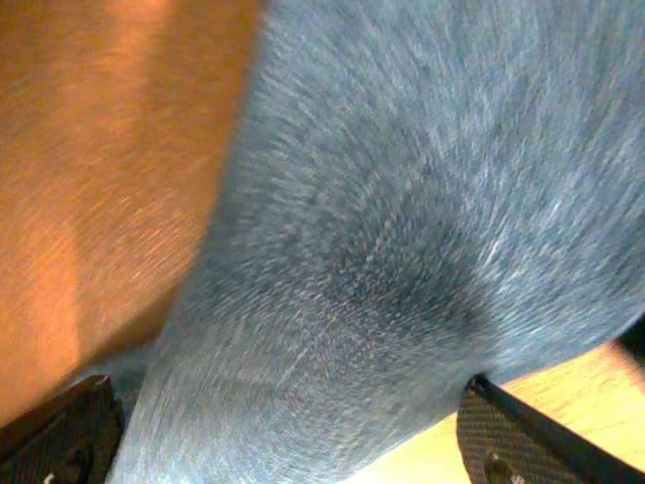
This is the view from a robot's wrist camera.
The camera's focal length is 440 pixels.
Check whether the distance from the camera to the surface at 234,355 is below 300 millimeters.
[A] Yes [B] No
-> [A] Yes
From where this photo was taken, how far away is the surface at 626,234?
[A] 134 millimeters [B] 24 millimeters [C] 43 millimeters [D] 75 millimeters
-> [A] 134 millimeters
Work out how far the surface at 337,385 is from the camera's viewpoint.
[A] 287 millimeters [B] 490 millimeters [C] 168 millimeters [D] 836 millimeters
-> [C] 168 millimeters
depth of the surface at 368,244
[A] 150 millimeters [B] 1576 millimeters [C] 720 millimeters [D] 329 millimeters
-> [A] 150 millimeters
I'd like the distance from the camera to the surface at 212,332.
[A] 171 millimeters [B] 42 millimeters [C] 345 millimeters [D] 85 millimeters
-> [A] 171 millimeters
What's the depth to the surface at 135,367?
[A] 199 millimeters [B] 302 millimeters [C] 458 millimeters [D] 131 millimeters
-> [A] 199 millimeters
